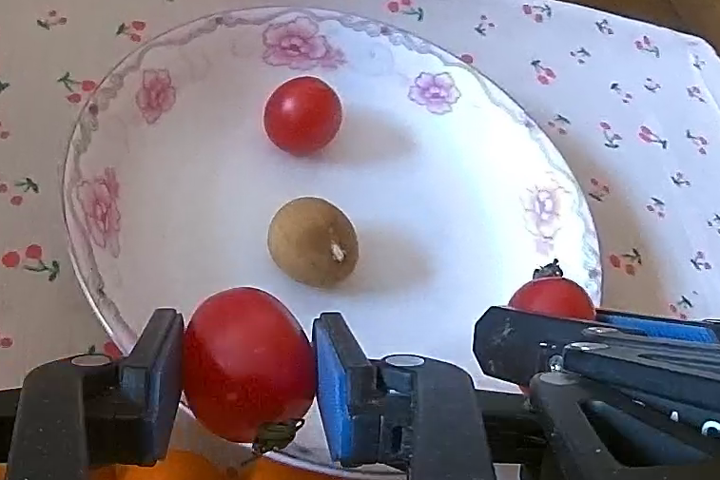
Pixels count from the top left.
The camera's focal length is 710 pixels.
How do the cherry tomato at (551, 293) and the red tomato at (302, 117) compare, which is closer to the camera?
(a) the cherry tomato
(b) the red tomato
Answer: (a)
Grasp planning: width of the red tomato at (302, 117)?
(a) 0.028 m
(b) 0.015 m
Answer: (a)
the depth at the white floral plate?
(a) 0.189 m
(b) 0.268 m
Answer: (b)
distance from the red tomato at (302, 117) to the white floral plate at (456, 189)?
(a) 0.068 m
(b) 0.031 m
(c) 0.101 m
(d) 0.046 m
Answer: (a)
